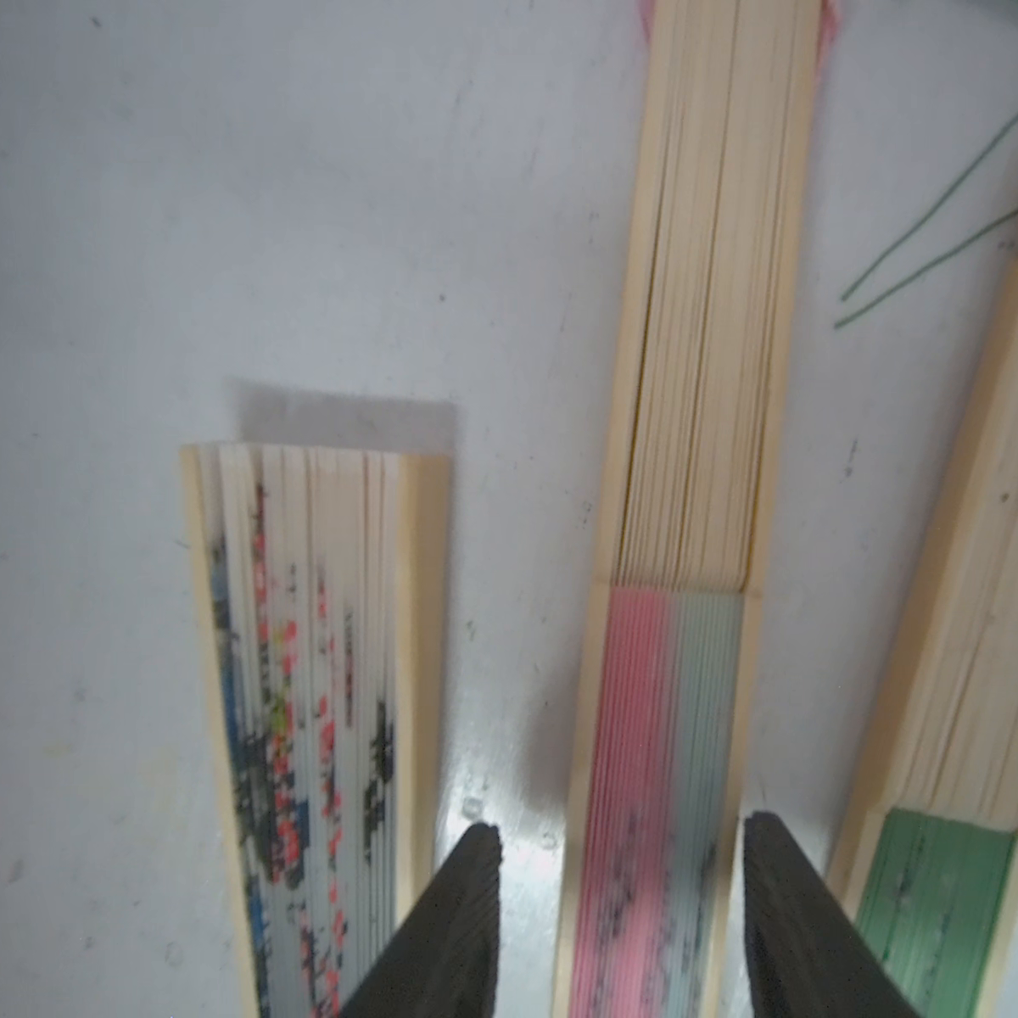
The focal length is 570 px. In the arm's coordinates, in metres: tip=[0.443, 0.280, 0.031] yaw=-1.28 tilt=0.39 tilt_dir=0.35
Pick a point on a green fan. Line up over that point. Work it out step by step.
Green fan: at (947, 889)
Where the gripper would land: (561, 843)
Gap right in the image ≈ 0.066 m
Gap up in the image ≈ -0.008 m
Image right, in the arm's axes = (cos(yaw), sin(yaw)) = (cos(-1.28), sin(-1.28)) = (0.287, -0.958)
Image up, in the arm's axes = (-sin(yaw), cos(yaw)) = (0.958, 0.287)
Move = gap right × image right + gap up × image up = 0.066 × (0.287, -0.958) + (-0.008) × (0.958, 0.287) = (0.011, -0.066) m
Goal = tip + move = (0.443, 0.280) + (0.011, -0.066) = (0.454, 0.214) m
Length of the move = √(0.011² + (-0.066)²) = 0.067 m
Lined up to begin with (within 0.02 m)? 0.067 ≥ 0.02, so no
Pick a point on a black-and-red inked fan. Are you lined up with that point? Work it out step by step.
Black-and-red inked fan: at (312, 661)
Where the gripper would land: (561, 843)
Gap right in the image ≈ -0.039 m
Gap up in the image ≈ 0.029 m
Image right, in the arm's axes = (cos(yaw), sin(yaw)) = (cos(-1.28), sin(-1.28)) = (0.287, -0.958)
Image up, in the arm's axes = (-sin(yaw), cos(yaw)) = (0.958, 0.287)
Move = gap right × image right + gap up × image up = -0.039 × (0.287, -0.958) + 0.029 × (0.958, 0.287) = (0.017, 0.046) m
Goal = tip + move = (0.443, 0.280) + (0.017, 0.046) = (0.460, 0.326) m
Length of the move = √(0.017² + 0.046²) = 0.049 m
Lined up (within 0.02 m)? 0.049 ≥ 0.02, so no
